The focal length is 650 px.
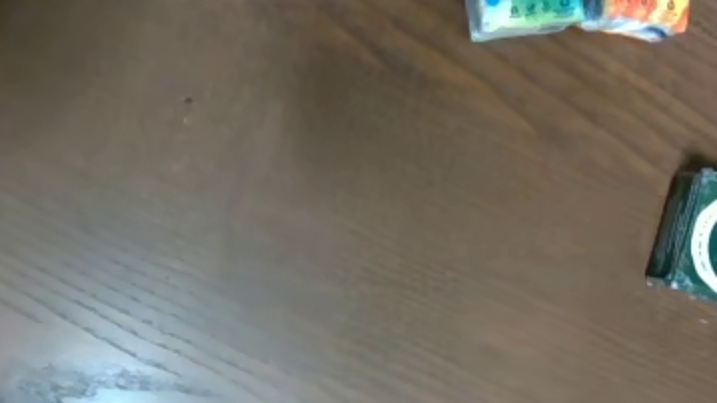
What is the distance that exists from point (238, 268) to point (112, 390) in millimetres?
85

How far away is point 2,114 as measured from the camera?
0.30 metres

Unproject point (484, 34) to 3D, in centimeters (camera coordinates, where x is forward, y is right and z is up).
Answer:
(32.0, 6.0, 8.0)

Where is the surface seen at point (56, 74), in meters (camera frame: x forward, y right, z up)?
(0.307, -0.144, 0.060)

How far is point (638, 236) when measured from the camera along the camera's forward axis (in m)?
0.35

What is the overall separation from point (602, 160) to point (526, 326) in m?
0.10

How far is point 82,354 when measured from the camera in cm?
30.6

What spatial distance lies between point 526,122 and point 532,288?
86 millimetres

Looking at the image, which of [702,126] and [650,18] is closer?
[650,18]

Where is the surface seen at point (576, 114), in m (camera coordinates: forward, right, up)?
(0.344, 0.113, 0.045)

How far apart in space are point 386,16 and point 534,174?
11.0 centimetres

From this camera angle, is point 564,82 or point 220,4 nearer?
point 220,4

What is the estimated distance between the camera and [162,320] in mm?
311

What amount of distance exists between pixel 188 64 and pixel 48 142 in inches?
3.00

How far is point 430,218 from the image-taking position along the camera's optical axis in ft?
1.09

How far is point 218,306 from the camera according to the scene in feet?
1.03

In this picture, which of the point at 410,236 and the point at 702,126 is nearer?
the point at 410,236

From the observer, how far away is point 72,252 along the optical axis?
1.004ft

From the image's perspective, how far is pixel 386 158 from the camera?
329mm

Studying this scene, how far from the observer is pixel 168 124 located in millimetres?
314

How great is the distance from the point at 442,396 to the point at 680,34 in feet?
0.75
